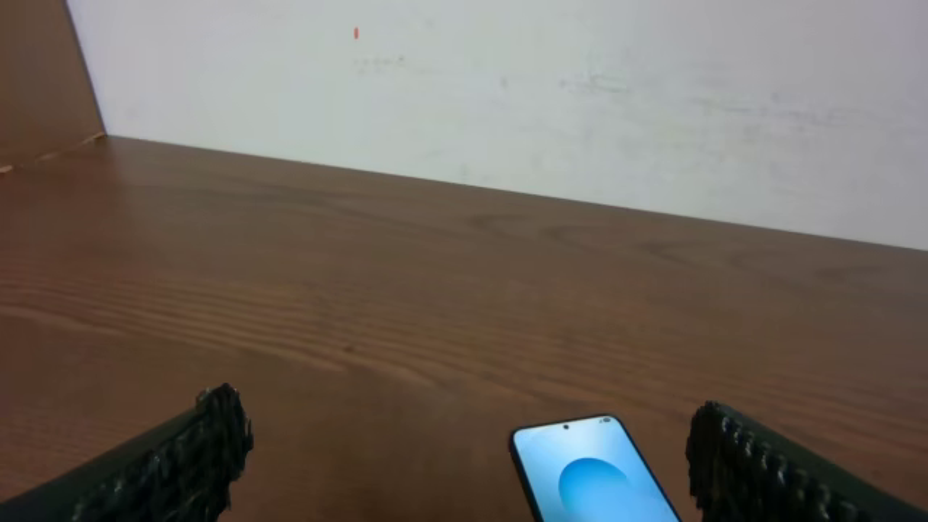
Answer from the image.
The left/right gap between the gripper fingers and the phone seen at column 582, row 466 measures 66 millimeters to the right.
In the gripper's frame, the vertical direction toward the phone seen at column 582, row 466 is down.
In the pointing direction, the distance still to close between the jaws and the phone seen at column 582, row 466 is 119 millimeters.
